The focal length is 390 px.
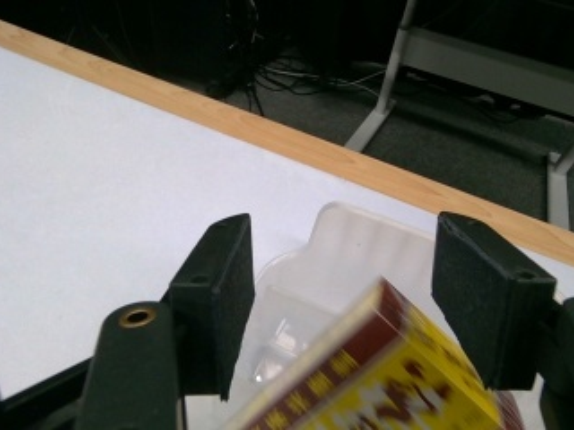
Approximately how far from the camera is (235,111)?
17.76 inches

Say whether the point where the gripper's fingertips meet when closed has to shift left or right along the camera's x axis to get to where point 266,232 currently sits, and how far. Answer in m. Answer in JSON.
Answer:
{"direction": "left", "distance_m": 0.032}

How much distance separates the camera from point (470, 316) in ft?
0.265

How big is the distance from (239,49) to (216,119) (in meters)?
1.405

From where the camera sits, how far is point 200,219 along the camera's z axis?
30.7cm

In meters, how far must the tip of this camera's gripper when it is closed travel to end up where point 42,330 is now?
0.210

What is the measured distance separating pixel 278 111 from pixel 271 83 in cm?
24.0

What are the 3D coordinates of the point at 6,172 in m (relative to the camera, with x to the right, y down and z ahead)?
(-0.220, -0.033, 0.318)

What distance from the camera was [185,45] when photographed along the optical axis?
1539 mm

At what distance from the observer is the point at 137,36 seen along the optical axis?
1482 millimetres

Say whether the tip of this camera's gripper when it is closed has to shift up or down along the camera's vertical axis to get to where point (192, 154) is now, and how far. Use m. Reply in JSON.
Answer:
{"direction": "up", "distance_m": 0.061}

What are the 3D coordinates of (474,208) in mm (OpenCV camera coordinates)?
(184, -6, 372)

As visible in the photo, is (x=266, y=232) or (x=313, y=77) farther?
(x=313, y=77)

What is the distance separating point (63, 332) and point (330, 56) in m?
1.842

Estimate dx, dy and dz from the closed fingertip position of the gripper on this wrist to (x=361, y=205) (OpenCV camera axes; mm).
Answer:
(49, -15, 225)

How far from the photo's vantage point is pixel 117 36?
1.432 meters

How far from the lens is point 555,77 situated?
135.0cm

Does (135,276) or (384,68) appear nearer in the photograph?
(135,276)

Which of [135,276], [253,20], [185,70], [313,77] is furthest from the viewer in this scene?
[313,77]

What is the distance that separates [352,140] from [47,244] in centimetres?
138.3

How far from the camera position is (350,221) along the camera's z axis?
0.203 meters

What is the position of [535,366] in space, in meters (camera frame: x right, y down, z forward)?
(0.047, 0.029, 0.070)

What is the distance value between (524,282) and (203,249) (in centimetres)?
6.2

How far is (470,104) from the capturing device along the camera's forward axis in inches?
75.12

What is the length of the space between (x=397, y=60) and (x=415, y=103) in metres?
0.366

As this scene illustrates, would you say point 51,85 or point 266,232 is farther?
point 51,85

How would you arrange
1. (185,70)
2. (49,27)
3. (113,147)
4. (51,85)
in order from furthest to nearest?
(185,70) > (49,27) > (51,85) > (113,147)
